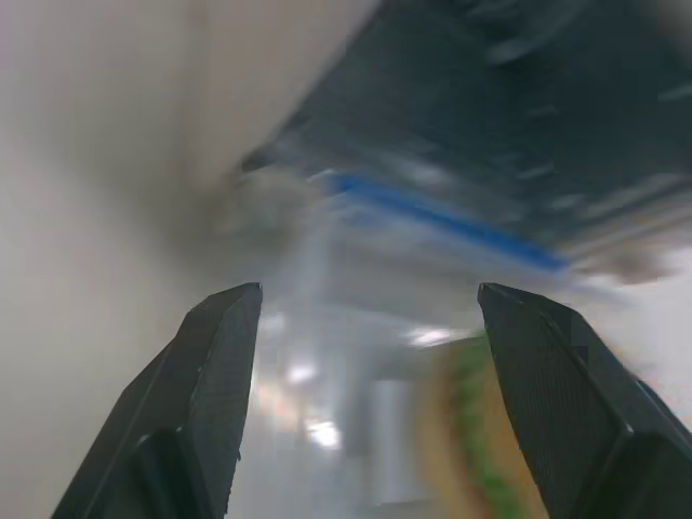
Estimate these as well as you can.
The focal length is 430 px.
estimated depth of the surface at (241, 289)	3.5 inches
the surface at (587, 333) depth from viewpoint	2.8 inches
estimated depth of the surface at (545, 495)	2.8 inches
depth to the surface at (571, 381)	2.6 inches
